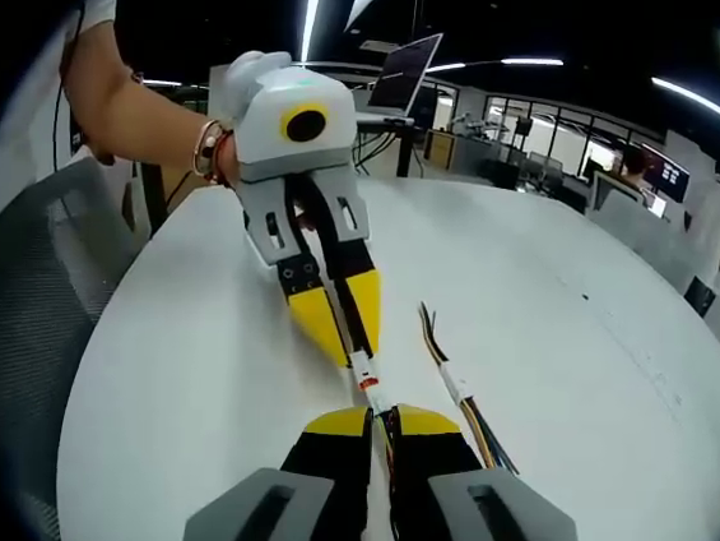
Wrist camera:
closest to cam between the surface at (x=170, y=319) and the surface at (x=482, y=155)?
The surface at (x=170, y=319).
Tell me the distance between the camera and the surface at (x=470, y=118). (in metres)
4.68 meters.
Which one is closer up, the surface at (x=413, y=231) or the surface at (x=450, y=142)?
The surface at (x=413, y=231).
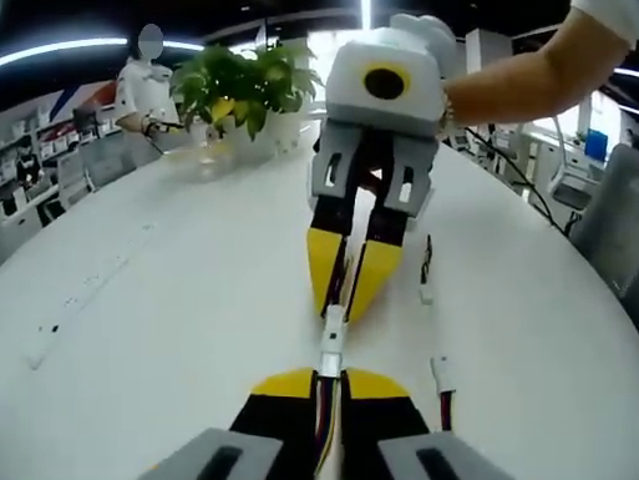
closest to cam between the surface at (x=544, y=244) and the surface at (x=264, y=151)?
The surface at (x=544, y=244).
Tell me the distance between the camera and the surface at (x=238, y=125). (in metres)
0.50 meters.
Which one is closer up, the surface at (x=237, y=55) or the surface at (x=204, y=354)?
The surface at (x=204, y=354).
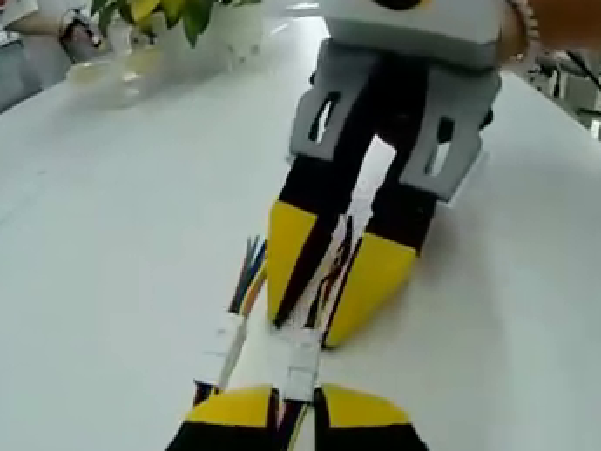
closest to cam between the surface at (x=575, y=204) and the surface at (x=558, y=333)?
The surface at (x=558, y=333).
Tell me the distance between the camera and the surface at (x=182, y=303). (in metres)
0.17 meters.
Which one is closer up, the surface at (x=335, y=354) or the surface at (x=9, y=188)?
The surface at (x=335, y=354).
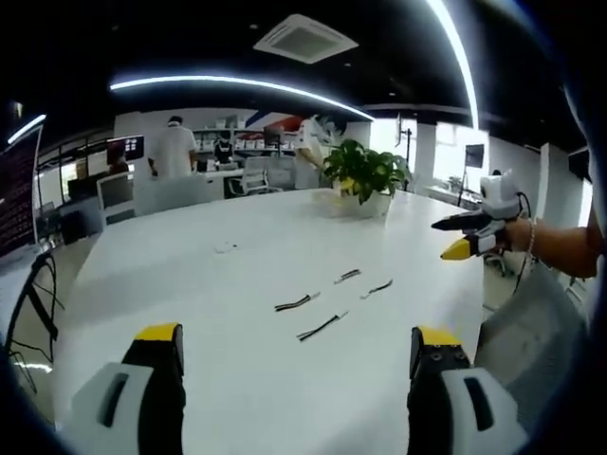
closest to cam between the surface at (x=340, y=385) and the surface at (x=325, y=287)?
The surface at (x=340, y=385).
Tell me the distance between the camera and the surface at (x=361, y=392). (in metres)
0.17 meters.
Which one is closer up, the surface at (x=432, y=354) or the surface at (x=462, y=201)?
The surface at (x=432, y=354).
